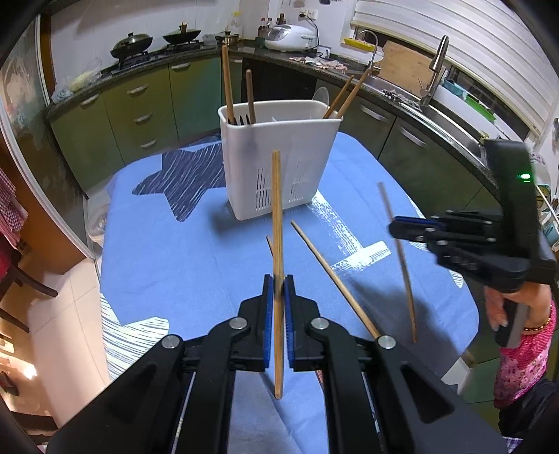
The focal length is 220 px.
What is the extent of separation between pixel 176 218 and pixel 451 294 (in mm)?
484

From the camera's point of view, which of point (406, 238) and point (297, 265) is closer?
point (406, 238)

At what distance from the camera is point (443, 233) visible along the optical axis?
0.146 metres

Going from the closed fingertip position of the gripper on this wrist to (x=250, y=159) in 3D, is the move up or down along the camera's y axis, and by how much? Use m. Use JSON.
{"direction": "up", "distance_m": 0.113}

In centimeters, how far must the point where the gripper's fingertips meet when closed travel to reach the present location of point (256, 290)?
13.7

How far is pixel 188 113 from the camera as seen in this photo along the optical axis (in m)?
1.352

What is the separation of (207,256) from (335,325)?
23.4 centimetres

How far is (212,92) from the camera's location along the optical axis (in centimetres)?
134.7

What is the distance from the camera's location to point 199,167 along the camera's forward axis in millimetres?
385

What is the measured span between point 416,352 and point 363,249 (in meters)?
0.182

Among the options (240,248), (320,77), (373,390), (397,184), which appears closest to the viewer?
(373,390)

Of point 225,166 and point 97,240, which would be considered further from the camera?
point 97,240

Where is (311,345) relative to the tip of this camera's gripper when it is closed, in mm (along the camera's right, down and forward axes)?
(13, 9, -59)

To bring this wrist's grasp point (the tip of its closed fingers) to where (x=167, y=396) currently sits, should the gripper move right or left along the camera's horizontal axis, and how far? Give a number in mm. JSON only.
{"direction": "left", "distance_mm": 33}

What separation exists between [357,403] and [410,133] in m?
0.837

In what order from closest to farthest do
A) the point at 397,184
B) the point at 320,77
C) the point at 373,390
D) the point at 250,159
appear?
the point at 373,390 < the point at 250,159 < the point at 397,184 < the point at 320,77

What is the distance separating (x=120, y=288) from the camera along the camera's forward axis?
0.761 feet

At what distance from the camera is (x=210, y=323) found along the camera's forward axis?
22.8 centimetres

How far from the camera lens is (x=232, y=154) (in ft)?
0.723

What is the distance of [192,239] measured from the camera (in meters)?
0.292

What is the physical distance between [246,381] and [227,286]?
120 millimetres

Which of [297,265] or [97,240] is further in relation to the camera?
[97,240]

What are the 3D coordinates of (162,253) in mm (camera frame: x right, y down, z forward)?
(-162, 34, 274)

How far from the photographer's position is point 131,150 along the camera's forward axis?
123.1 cm

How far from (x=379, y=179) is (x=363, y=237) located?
0.587ft

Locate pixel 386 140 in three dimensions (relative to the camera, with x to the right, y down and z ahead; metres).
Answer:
(0.430, -0.349, 0.718)

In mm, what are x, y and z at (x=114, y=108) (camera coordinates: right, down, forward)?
(-1036, -769, 903)
